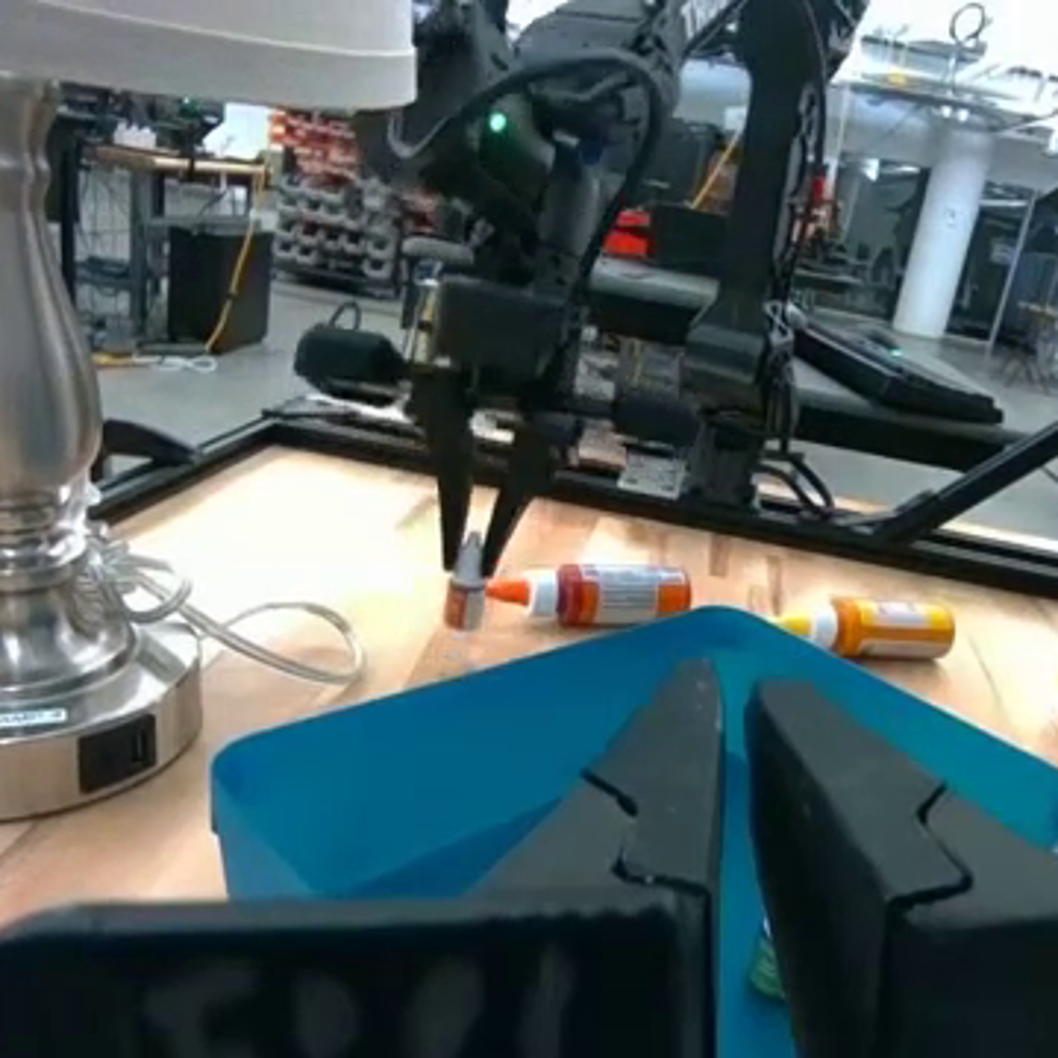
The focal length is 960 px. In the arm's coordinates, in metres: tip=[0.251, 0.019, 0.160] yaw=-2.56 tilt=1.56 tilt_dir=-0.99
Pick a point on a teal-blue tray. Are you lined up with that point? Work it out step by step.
Teal-blue tray: pixel (377, 797)
Spot straight below the gripper: below the picture
Error right in the picture: about -0.081 m
Error up in the picture: about 0.181 m
Picture right, in the arm's axes = (cos(yaw), sin(yaw)) = (cos(-2.56), sin(-2.56)) = (-0.836, -0.549)
Picture up, in the arm's axes = (-sin(yaw), cos(yaw)) = (0.549, -0.836)
Move = error right * picture right + error up * picture up = -0.081 * (-0.836, -0.549) + 0.181 * (0.549, -0.836) = (0.167, -0.107) m
Target = tip + move = (0.251, 0.019) + (0.167, -0.107) = (0.418, -0.088) m
Distance to move = sqrt(0.167^2 + (-0.107)^2) = 0.198 m
Lined up (within 0.02 m)? 0.198 >= 0.02, so no
